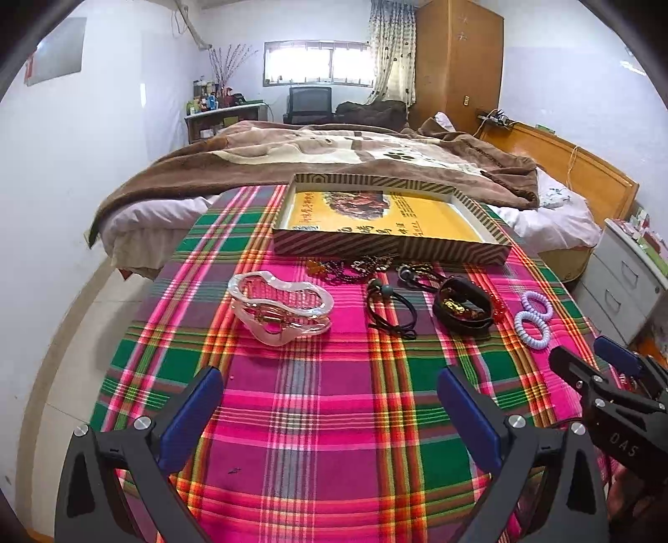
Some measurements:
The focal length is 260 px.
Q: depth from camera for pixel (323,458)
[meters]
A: 0.141m.
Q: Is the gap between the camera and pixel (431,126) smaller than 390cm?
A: Yes.
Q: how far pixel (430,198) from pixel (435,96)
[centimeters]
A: 199.7cm.
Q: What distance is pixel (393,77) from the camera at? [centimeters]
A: 185.0cm.
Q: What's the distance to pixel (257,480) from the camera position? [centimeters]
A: 12.6cm.
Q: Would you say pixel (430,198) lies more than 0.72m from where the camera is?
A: No.
